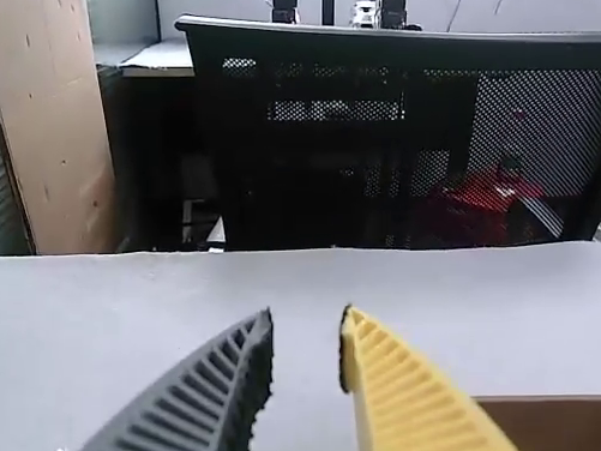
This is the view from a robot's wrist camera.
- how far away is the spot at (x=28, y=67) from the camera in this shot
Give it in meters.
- 1.227 meters
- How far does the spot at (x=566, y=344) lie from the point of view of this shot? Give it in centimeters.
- 35.9 centimeters
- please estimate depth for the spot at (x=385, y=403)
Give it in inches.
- 3.9 inches
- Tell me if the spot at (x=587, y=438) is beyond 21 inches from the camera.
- No
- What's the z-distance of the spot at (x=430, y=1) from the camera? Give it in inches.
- 90.8 inches
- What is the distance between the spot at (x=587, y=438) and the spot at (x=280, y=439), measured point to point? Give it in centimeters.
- 15.5 centimeters
